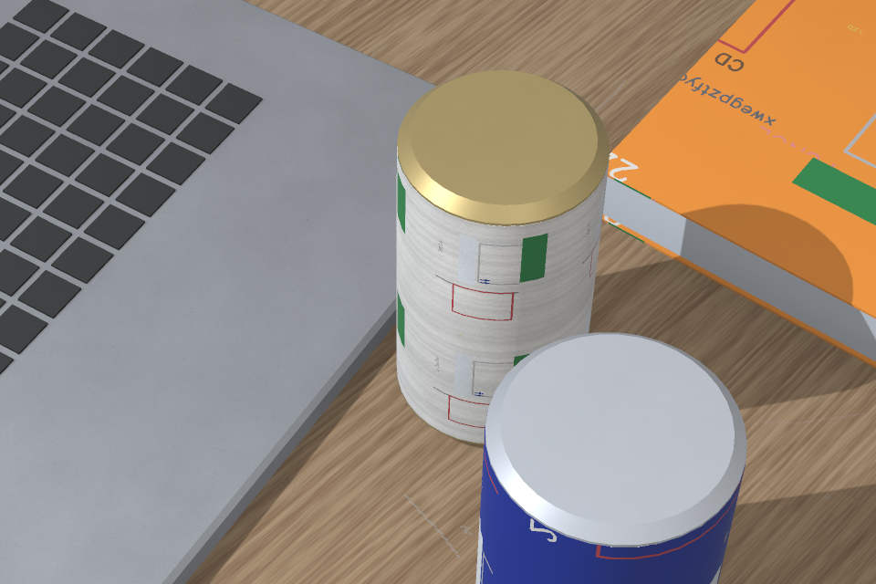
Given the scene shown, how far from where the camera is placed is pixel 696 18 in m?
0.837

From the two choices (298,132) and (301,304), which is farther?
(298,132)

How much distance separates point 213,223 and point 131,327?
0.056 meters

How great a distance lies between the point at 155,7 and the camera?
818mm

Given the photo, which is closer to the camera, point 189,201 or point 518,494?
point 518,494

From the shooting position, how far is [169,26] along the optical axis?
0.811m

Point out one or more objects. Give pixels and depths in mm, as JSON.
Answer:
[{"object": "can", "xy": [492, 236], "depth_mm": 608}]

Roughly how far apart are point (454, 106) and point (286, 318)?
124mm

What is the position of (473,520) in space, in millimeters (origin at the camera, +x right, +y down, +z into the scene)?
(12, 77, 676)

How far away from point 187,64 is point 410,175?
0.211 m

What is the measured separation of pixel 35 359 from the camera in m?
0.701

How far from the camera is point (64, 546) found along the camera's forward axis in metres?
0.653

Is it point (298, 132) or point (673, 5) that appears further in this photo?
point (673, 5)

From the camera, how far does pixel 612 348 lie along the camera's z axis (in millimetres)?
584

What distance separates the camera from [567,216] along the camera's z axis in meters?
0.610

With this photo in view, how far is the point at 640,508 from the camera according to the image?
0.548 meters

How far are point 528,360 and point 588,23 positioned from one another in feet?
0.941

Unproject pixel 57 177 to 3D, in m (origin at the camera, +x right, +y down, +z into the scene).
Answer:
(-0.143, -0.043, 0.757)
